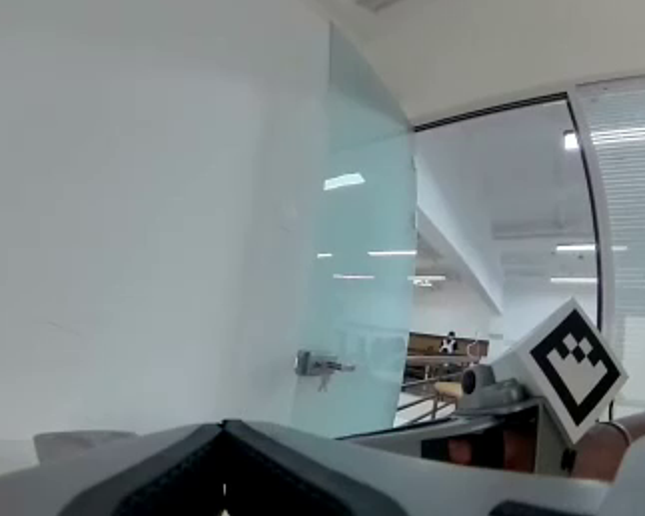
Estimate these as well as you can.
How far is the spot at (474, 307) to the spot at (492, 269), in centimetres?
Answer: 75.4 centimetres
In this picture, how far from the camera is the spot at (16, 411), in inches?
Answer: 13.1 inches
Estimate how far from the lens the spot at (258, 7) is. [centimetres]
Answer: 95.0 centimetres
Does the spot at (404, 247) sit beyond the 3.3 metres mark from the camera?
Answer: No
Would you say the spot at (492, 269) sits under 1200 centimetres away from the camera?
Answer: Yes
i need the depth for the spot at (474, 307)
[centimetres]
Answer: 567.1 centimetres
